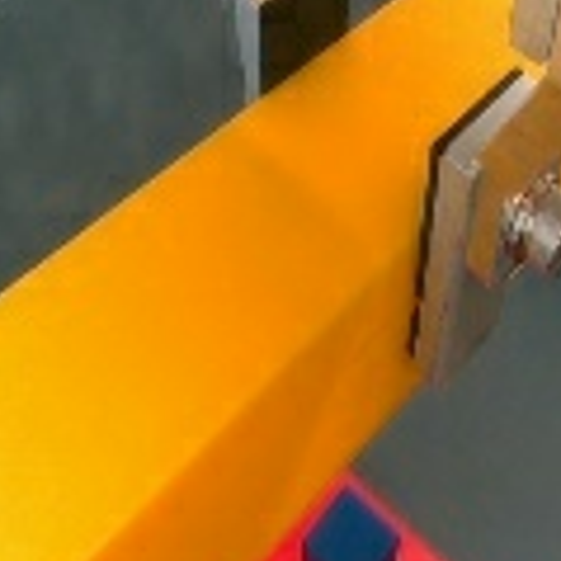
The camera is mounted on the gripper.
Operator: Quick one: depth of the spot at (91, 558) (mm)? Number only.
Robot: 98
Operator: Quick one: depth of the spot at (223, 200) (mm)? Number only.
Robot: 137
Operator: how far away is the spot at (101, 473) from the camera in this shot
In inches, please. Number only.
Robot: 4.1
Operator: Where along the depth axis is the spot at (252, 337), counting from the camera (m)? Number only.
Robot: 0.120
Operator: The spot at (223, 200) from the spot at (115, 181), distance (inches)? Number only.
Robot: 13.6
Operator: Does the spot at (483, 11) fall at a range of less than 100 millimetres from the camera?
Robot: No
